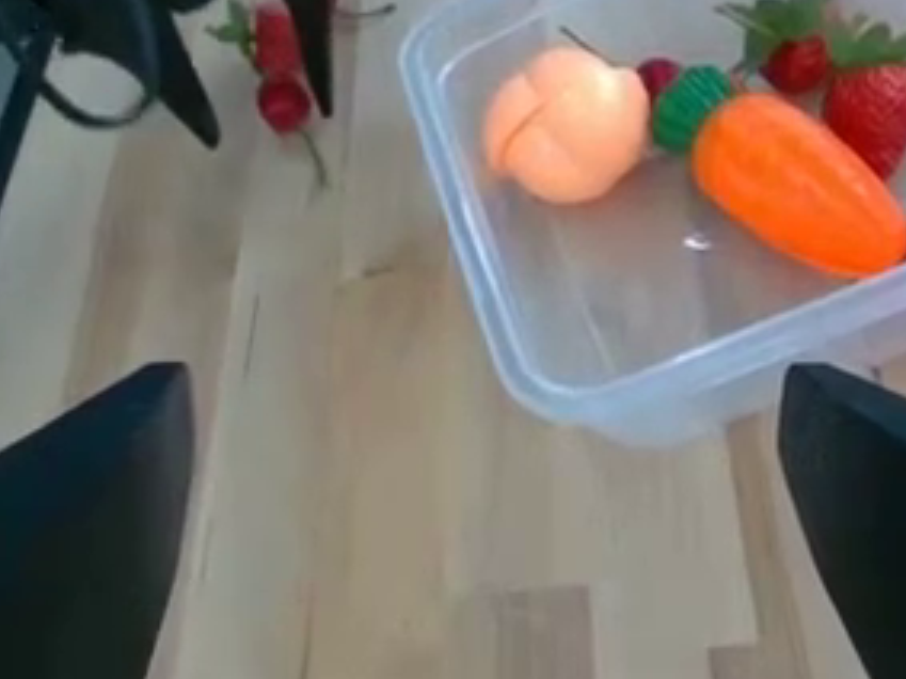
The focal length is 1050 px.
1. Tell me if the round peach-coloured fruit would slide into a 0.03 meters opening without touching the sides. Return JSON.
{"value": false}
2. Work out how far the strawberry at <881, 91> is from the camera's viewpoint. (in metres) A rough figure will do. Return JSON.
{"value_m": 0.32}
